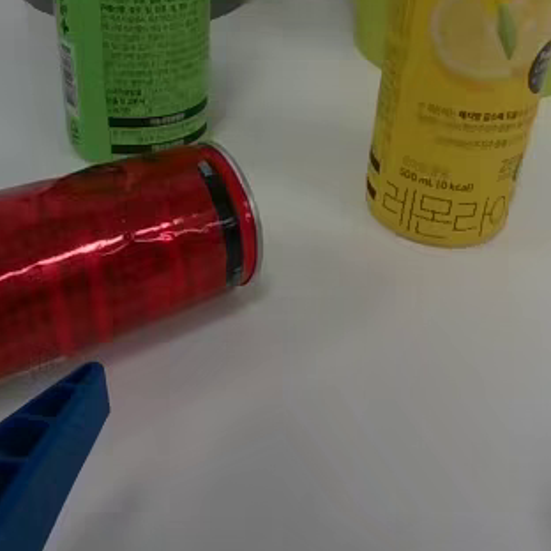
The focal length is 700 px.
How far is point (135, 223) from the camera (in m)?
0.197
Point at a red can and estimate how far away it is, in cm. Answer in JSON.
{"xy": [23, 276], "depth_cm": 17.9}
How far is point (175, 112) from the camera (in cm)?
30.0
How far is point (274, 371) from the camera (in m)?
0.219
